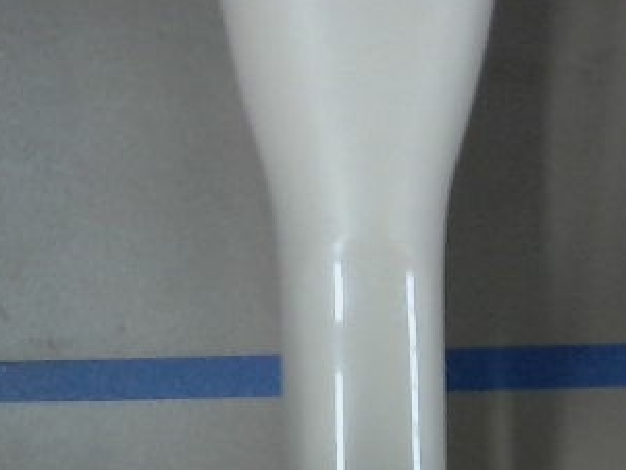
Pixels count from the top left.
the point at [240, 466] camera distance	21 centimetres
3D dist the point at [537, 223] to the point at [456, 387]	4 centimetres
the point at [456, 387] observed depth	21 centimetres
depth to the point at [13, 394]	21 centimetres
